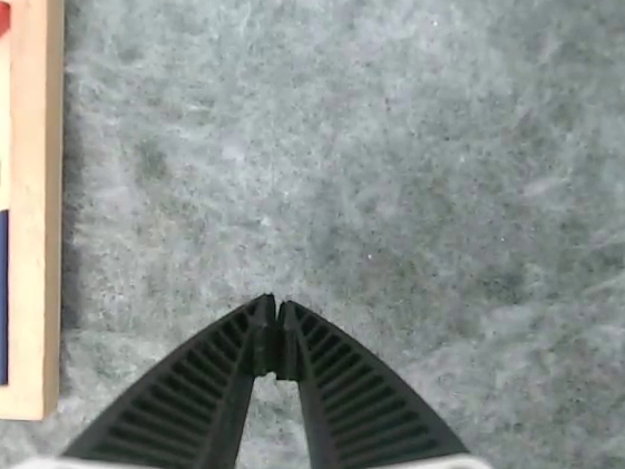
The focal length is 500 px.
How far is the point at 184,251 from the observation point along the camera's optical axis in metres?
0.146

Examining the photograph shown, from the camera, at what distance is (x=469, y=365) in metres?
0.153

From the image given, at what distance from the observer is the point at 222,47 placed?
0.454ft

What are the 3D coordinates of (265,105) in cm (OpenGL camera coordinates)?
(-1.3, 3.6, -14.1)

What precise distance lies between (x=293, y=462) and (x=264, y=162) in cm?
9.2

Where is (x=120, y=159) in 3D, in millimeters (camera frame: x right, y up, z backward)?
(-54, 21, -141)

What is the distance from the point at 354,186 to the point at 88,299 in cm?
8.5

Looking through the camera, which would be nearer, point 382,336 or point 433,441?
point 433,441

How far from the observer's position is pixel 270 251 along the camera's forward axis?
0.483ft

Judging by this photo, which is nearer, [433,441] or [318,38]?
[433,441]

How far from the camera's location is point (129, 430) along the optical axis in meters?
0.086

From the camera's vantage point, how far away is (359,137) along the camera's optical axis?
0.144m

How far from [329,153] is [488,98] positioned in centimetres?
4.7

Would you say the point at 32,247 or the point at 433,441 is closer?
the point at 433,441

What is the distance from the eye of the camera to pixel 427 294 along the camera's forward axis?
0.494 ft

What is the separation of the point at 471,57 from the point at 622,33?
0.042 m

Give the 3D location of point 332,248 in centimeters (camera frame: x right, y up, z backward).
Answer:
(0.6, -0.4, -14.8)

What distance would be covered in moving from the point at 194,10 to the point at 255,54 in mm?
20

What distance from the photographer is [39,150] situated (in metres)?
0.132

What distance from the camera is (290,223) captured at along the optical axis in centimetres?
14.6

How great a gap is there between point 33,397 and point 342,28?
0.439ft
